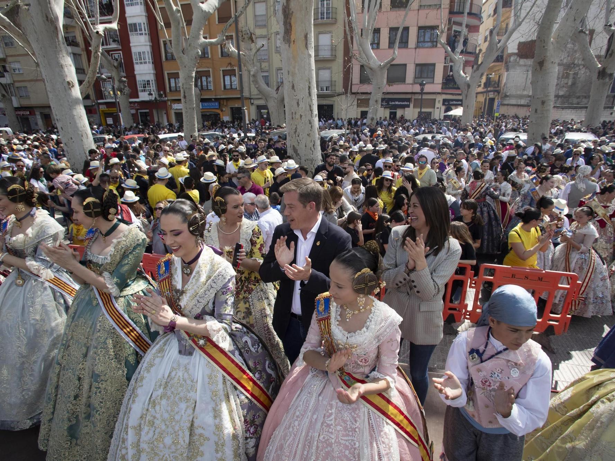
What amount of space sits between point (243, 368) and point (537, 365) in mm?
1688

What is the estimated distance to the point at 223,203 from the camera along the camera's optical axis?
3.34 meters

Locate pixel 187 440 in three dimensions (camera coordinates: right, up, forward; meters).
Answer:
(-0.71, -1.25, 2.17)

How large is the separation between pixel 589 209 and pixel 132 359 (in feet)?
17.1

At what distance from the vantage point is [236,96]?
36263mm

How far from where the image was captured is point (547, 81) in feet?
42.4

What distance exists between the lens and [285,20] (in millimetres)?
7654

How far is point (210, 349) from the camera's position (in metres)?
2.27

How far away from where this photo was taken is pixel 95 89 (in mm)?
36057

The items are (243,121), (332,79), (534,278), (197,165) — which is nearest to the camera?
(534,278)

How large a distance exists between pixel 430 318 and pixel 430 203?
85cm

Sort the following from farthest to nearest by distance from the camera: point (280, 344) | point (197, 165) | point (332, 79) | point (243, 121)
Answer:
1. point (332, 79)
2. point (243, 121)
3. point (197, 165)
4. point (280, 344)

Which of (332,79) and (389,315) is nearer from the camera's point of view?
(389,315)

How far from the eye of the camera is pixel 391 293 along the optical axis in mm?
2914

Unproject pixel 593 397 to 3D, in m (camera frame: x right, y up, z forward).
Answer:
(1.84, -1.07, 2.27)

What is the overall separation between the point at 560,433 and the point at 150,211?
714 cm

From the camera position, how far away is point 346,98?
31.2 meters

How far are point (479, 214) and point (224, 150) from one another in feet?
28.8

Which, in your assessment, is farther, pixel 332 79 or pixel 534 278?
pixel 332 79

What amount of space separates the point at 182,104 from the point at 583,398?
16275mm

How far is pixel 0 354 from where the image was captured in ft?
9.96

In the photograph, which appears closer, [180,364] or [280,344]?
[180,364]

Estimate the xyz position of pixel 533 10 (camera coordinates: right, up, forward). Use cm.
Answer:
(1991, 1942, 3133)
